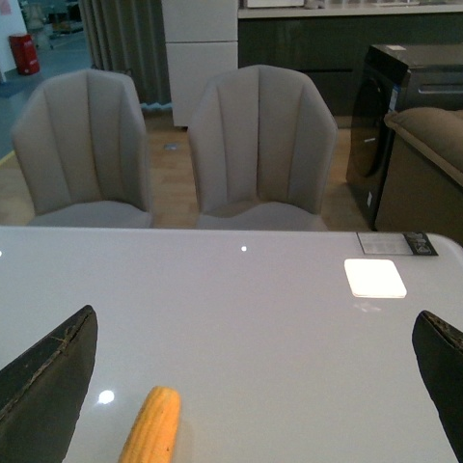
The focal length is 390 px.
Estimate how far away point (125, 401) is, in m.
0.457
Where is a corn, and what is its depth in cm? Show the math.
Pixel: (152, 425)
Opposite edges: (134, 423), (177, 432)
Size in pixels = √((177 - 134)² + (432 - 423)²) = 44 px
Actual size ≈ 4.4 cm
Depth = focal length × actual size / size in pixels = 390 × 4.4 / 44 = 39.0 cm
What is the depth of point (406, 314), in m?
0.589
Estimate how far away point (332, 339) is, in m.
0.550
